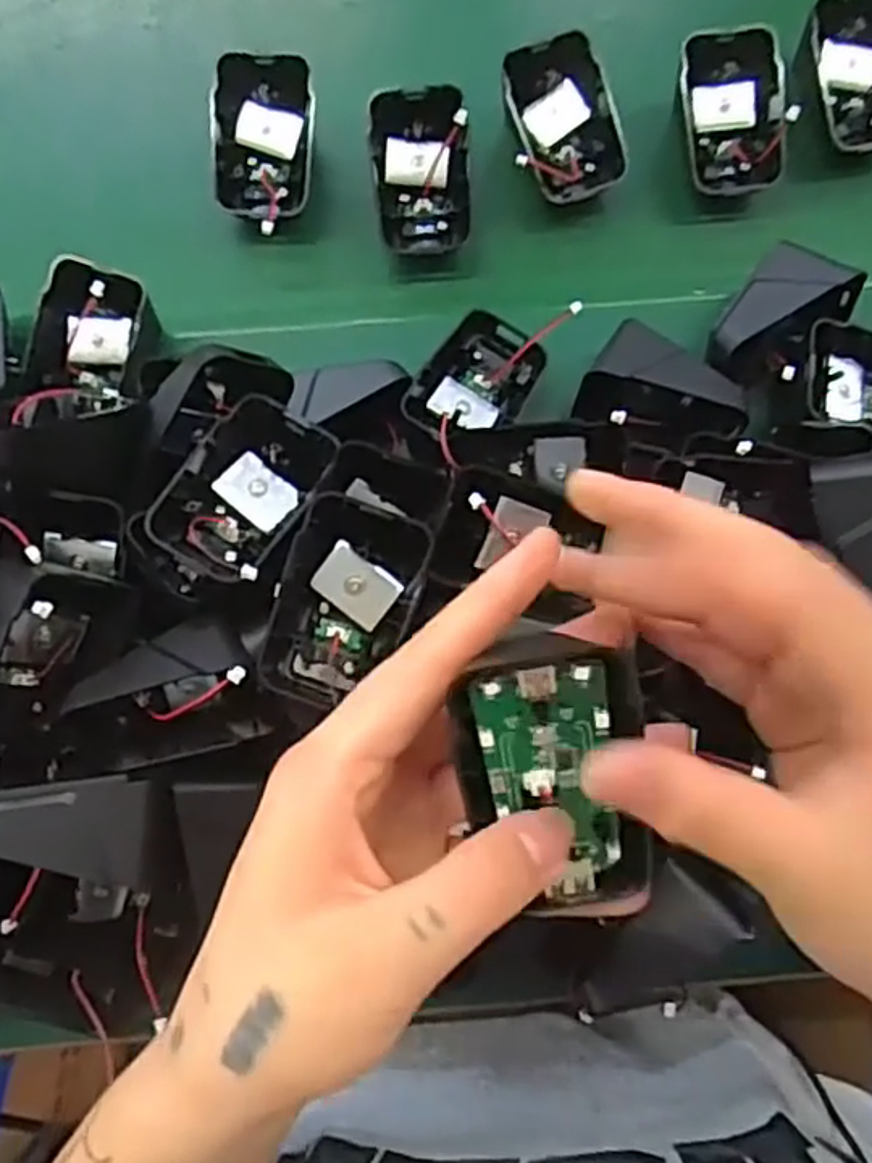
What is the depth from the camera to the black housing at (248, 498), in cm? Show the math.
Edges: (285, 410), (168, 589)
True size across the view ≈ 7.7 cm
Size in the image = √((285 - 168)² + (589 - 410)²) = 214 px
Focal length ≈ 920 px
Depth = focal length · true size / size in the image = 920 · 7.7 / 214 = 33.1 cm
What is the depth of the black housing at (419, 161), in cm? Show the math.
Edges: (417, 88), (422, 257)
True size across the view ≈ 7.7 cm
Size in the image = √((422 - 417)² + (257 - 88)²) = 169 px
Depth = focal length · true size / size in the image = 920 · 7.7 / 169 = 41.9 cm
